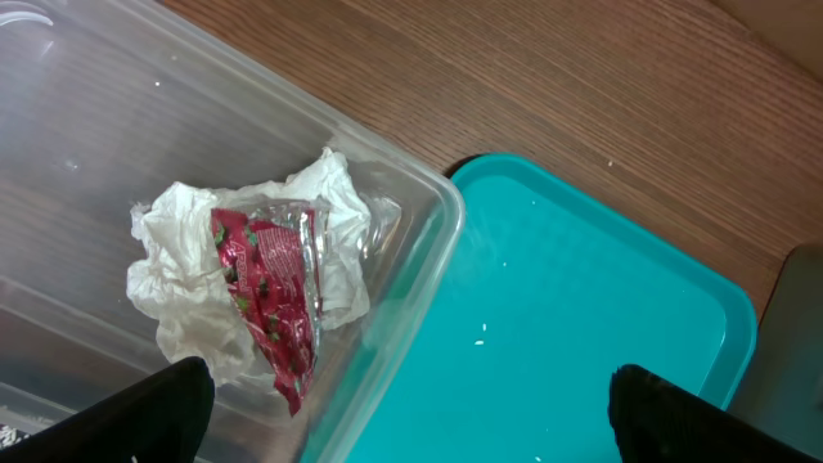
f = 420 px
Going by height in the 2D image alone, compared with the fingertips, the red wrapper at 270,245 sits higher.
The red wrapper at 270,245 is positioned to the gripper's left.
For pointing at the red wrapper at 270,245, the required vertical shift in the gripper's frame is down.
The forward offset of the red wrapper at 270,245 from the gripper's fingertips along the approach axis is 139 millimeters.
